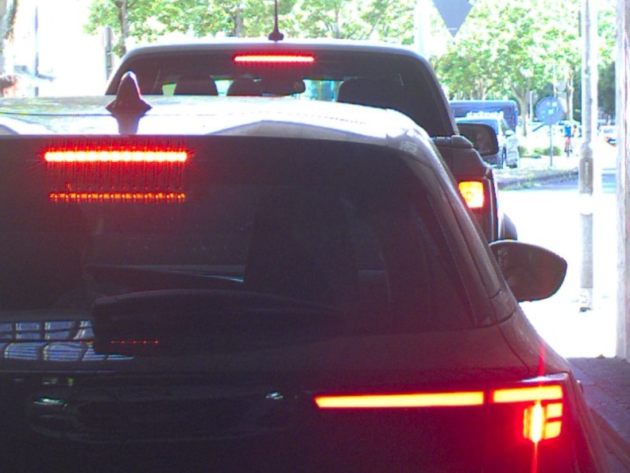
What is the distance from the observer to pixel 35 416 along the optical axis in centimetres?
434

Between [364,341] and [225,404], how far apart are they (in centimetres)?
29

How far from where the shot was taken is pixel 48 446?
4.28 metres

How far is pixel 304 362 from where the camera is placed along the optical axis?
4.43 m

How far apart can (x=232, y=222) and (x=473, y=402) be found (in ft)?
2.15

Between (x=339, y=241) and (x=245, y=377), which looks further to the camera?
(x=339, y=241)

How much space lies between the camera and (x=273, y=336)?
4.44 metres

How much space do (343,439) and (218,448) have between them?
20 centimetres

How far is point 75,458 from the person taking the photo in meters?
4.32

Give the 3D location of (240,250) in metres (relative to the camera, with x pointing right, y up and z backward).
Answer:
(-0.13, -0.02, -4.56)

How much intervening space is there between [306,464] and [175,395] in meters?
0.24

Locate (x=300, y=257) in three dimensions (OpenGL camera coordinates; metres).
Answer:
(-0.02, -0.03, -4.51)

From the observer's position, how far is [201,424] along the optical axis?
432 cm

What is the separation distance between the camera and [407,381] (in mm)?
4437

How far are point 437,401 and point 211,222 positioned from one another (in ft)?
1.99

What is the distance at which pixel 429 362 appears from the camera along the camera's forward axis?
4.44 m

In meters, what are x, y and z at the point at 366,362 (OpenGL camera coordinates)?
(0.08, -0.20, -4.47)

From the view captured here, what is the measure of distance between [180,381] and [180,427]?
0.25ft

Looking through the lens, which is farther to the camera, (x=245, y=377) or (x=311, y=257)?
(x=311, y=257)

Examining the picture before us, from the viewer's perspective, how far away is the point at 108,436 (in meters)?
4.24
